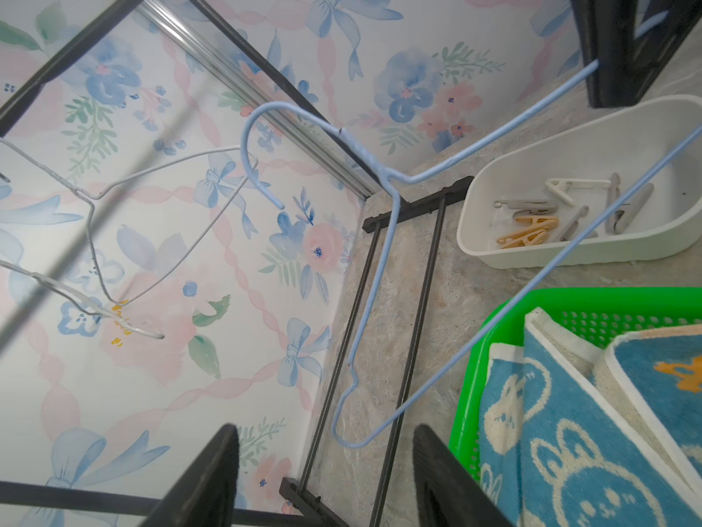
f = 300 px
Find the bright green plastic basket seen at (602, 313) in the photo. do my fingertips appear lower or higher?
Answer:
Lower
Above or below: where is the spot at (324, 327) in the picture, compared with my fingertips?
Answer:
Above
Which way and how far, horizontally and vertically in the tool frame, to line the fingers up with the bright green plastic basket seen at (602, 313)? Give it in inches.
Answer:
Right 9.1 inches, then down 2.3 inches
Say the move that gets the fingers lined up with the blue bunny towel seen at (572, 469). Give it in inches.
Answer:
Right 5.9 inches, then down 3.9 inches
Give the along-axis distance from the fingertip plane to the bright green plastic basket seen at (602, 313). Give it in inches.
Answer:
5.8 inches
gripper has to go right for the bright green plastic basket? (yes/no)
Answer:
Yes
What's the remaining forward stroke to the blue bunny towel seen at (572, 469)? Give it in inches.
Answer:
1.9 inches
